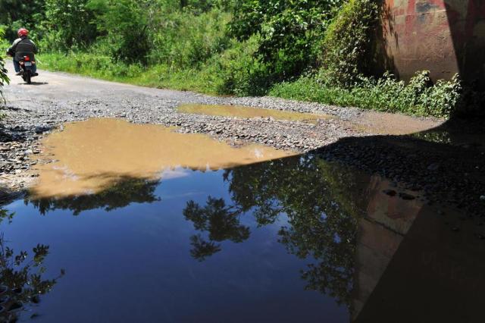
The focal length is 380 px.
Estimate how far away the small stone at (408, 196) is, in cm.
413.1
